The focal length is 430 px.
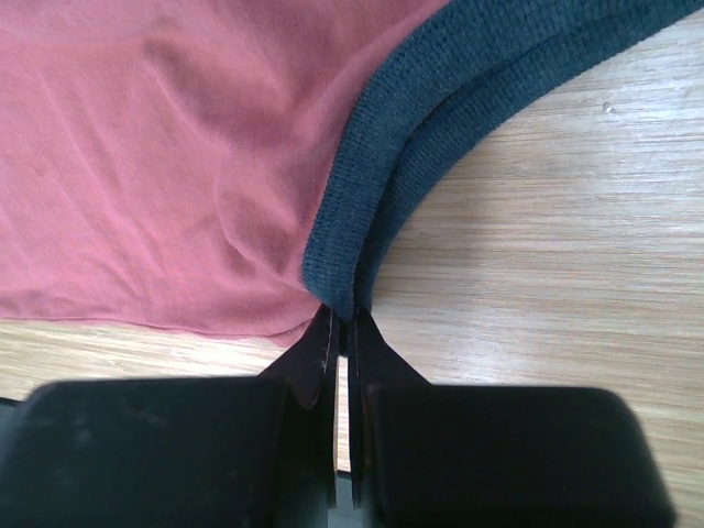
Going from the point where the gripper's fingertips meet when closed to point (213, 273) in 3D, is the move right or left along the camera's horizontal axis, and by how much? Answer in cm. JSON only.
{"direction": "left", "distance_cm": 5.1}

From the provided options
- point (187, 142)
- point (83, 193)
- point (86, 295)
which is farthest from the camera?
point (86, 295)

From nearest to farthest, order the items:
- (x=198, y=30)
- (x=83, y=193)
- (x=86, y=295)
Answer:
(x=198, y=30)
(x=83, y=193)
(x=86, y=295)

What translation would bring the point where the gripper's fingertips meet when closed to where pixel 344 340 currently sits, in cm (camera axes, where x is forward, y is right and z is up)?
(-3.2, 0.0, -0.3)

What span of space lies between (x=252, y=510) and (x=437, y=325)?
124 mm

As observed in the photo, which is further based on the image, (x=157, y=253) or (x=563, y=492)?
(x=157, y=253)

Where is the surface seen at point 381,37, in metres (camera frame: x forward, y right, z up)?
(0.103, 0.007, 0.054)

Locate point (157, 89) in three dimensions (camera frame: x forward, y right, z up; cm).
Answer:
(13.3, -6.1, 5.4)

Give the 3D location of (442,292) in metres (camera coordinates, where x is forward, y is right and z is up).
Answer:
(0.142, 0.029, -0.009)

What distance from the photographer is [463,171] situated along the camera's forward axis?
0.119 m

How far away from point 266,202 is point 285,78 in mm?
38

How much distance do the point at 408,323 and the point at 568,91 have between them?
3.43 inches

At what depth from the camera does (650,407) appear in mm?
139

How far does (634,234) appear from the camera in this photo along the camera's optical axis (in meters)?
0.113

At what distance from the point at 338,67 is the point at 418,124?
0.084 ft

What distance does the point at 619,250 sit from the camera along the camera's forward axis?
116 mm

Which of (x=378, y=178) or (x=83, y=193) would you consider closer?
(x=378, y=178)

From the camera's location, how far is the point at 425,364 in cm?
16.1

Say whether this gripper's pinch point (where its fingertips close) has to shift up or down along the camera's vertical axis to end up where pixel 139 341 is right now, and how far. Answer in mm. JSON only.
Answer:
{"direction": "down", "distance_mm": 21}

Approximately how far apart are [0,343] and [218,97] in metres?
0.247

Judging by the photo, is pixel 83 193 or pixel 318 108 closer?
pixel 318 108

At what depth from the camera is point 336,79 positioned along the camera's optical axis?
4.37 inches

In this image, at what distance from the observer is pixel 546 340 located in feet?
0.455

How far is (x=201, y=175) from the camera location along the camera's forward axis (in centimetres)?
14.5

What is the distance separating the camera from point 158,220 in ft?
0.532

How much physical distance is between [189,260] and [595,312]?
0.470 ft

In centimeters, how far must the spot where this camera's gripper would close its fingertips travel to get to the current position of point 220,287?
5.5
